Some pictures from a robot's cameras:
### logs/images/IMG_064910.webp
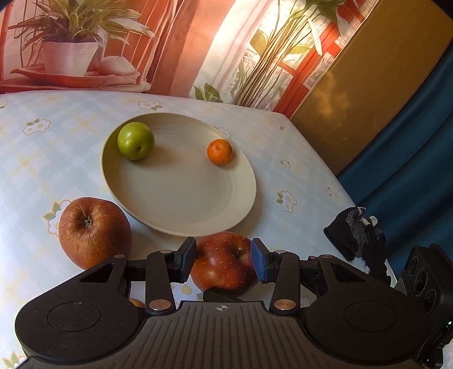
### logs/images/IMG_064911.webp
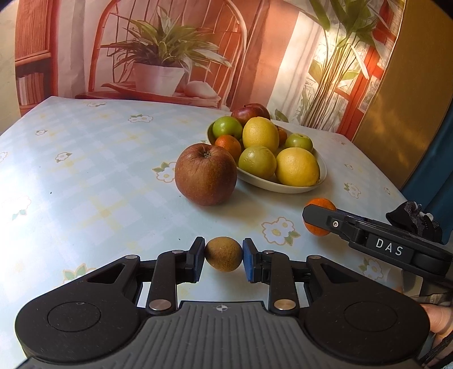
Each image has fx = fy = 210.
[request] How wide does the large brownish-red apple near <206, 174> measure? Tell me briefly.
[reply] Around 2.5 inches across.
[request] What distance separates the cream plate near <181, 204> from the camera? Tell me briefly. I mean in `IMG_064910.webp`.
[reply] The depth is 9.4 inches.
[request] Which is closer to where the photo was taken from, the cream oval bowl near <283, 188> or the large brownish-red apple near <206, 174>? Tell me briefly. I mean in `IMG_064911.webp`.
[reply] It looks like the large brownish-red apple is nearer.
